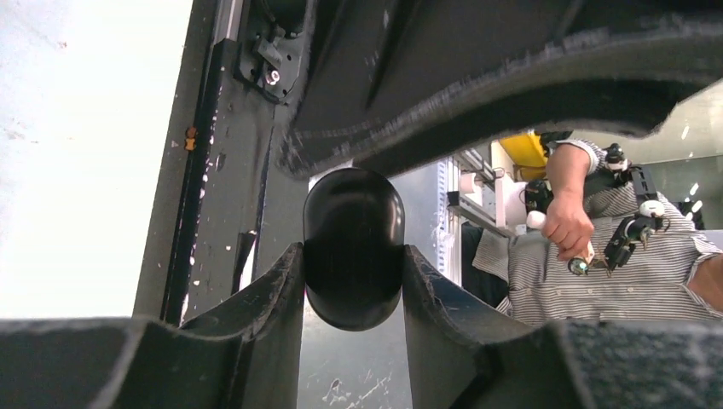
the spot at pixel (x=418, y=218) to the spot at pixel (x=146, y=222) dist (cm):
43
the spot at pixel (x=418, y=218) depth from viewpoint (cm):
61
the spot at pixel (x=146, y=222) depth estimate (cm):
26
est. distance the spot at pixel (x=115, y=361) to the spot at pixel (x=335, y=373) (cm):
41
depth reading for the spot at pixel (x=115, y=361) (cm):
3
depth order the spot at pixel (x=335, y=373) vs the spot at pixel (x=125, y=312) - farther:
spot at pixel (x=335, y=373)
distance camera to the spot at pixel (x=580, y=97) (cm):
12
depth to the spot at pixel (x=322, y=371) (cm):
39
